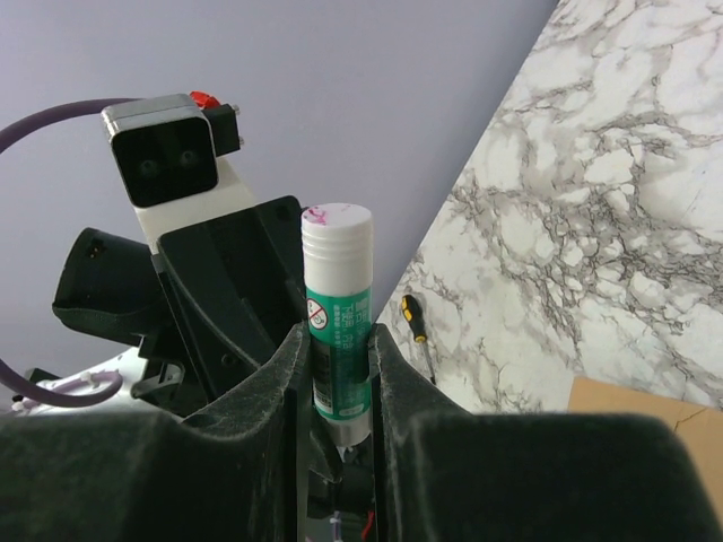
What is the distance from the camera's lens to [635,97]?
45.9 cm

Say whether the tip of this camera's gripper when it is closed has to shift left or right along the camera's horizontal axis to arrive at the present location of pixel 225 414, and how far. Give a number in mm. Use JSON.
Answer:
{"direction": "left", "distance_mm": 18}

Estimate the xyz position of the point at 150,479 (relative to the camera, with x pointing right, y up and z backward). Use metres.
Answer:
(-0.017, -0.017, -0.035)

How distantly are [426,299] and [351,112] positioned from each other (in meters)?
0.308

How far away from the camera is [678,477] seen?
0.032 m

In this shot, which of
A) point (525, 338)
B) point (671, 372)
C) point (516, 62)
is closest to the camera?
point (671, 372)

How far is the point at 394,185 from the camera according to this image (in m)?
0.743

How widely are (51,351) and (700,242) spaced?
881 millimetres

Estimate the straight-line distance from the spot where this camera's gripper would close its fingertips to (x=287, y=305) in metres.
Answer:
0.057

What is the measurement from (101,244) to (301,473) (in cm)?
22.3

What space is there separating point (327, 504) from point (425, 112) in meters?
0.594

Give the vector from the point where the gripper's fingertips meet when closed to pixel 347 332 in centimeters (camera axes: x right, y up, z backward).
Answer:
(0.1, 0.2, 1.9)

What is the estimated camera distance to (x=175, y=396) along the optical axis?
1.015 ft

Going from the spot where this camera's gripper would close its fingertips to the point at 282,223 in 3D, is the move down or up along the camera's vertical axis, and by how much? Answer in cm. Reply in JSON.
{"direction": "up", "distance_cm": 4.3}

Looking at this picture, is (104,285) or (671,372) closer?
(104,285)

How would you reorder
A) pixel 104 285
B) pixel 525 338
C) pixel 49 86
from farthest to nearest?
pixel 49 86
pixel 525 338
pixel 104 285

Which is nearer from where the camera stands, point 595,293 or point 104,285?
point 104,285

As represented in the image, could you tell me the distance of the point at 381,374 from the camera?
0.318 feet

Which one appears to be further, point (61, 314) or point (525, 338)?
point (525, 338)

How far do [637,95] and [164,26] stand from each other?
0.575 meters

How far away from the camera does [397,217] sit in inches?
30.26

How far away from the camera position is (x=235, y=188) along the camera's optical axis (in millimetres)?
218

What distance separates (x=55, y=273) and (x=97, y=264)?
0.527 metres

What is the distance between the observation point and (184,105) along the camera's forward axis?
0.197 m

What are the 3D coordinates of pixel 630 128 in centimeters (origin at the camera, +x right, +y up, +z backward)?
(27.4, 15.0, -45.1)

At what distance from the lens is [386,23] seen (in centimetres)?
63.5

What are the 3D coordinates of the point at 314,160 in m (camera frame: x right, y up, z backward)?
(-0.079, 0.177, -0.693)
